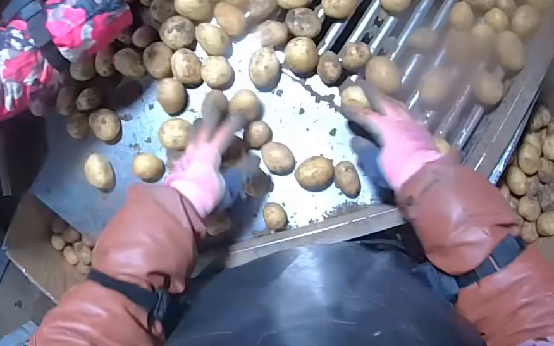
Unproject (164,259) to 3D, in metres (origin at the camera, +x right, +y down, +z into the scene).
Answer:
(-0.115, 0.090, 0.384)

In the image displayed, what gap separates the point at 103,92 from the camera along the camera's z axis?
599 millimetres

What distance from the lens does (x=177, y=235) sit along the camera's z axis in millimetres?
392

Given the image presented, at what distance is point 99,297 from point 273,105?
0.369 metres

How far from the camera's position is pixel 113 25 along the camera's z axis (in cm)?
41.0

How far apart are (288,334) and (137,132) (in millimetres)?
471

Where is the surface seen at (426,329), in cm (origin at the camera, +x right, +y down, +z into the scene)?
(10.1, 10.3, 23.0)

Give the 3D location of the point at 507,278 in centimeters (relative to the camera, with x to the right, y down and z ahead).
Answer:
(22.6, 10.1, 32.1)

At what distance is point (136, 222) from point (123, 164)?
24.9 centimetres

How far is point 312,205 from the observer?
582mm

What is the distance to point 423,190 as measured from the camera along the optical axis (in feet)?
1.269

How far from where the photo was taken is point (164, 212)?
1.297ft

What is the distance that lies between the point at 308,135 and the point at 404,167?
0.194 metres

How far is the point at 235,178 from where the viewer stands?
1.541ft

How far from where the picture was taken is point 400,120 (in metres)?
0.451

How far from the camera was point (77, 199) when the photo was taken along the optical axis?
623 millimetres

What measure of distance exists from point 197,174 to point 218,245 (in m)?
0.184
